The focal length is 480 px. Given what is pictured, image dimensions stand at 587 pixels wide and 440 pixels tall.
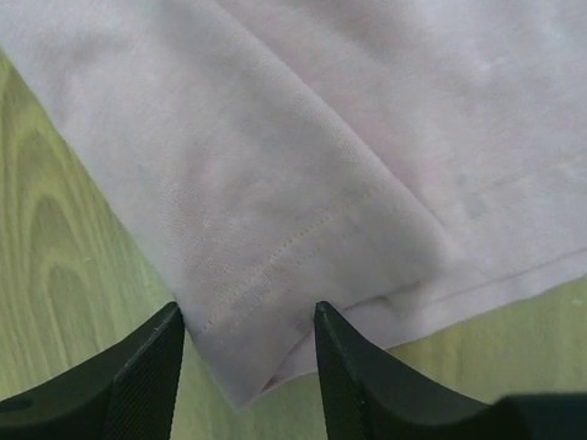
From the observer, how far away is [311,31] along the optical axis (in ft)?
0.432

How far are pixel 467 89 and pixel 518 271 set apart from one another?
0.054 m

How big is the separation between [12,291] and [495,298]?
15.7 cm

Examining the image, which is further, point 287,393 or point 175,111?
point 287,393

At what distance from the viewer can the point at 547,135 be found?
132 mm

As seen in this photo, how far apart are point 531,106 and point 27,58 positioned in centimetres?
14.1

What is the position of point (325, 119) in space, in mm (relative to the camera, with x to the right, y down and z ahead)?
(9, -27, 135)

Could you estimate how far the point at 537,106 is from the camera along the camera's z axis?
0.131 meters

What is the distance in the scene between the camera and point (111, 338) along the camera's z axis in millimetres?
160

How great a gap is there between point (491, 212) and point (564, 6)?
53mm

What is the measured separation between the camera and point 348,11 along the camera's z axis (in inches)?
5.11

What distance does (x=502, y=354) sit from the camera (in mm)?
149

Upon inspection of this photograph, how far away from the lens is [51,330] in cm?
16.1

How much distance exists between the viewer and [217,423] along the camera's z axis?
0.537 feet

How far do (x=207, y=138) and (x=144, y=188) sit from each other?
0.082ft

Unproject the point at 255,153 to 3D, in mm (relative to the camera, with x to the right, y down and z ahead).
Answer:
(-11, -19, 140)

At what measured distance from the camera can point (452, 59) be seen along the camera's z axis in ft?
0.428

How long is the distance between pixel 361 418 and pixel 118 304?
0.350 ft

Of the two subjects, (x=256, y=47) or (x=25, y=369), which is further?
(x=25, y=369)

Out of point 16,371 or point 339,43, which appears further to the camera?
point 16,371

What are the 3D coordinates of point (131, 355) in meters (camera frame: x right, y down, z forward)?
(-0.034, 0.028, 0.097)
